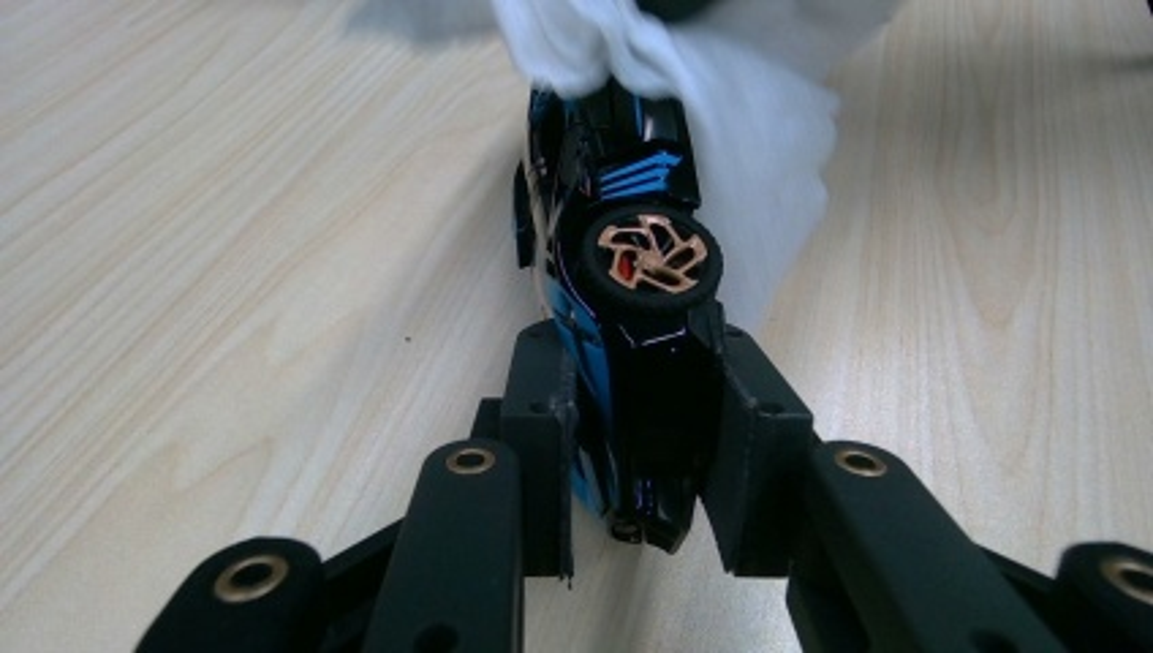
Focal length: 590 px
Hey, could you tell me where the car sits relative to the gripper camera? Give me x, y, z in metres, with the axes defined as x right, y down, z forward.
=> (0.006, -0.010, 0.080)
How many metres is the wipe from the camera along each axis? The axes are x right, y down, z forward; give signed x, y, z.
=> (0.028, -0.045, 0.099)
